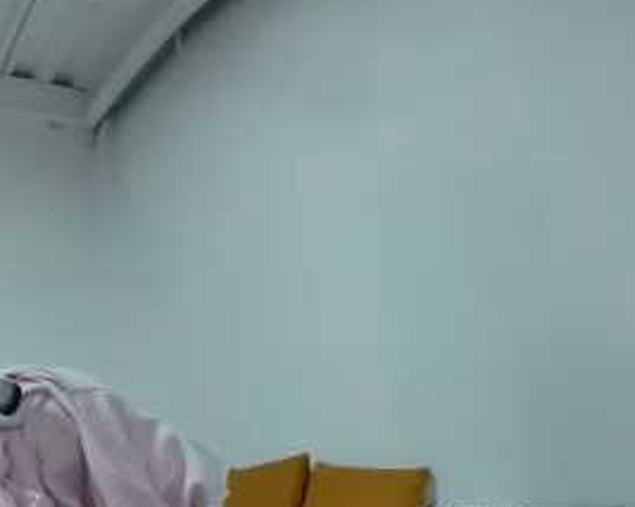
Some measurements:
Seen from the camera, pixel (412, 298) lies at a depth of 0.9 meters.
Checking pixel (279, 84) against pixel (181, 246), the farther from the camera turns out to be pixel (181, 246).
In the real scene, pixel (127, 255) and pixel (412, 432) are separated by 1.7 meters, point to point.
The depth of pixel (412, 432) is 0.9 meters.
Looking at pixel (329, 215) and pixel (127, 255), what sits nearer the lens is pixel (329, 215).
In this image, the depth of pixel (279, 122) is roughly 1.3 meters.
